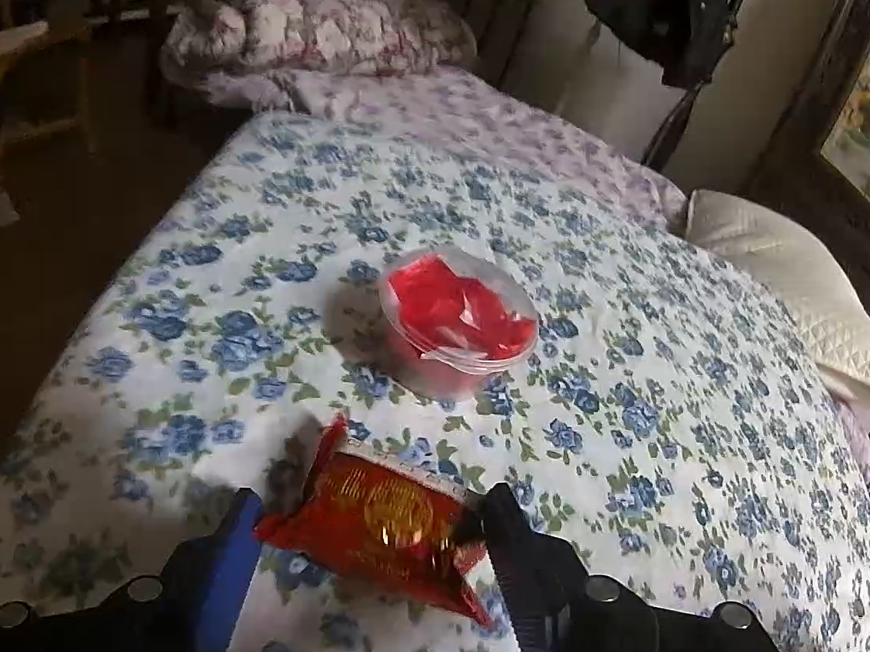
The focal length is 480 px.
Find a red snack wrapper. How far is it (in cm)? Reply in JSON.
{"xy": [386, 528], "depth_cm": 11.2}
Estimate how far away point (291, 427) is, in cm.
14.8
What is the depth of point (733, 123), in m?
0.89
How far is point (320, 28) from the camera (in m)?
0.86
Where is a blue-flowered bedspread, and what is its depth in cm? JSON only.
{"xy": [646, 501], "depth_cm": 15.8}
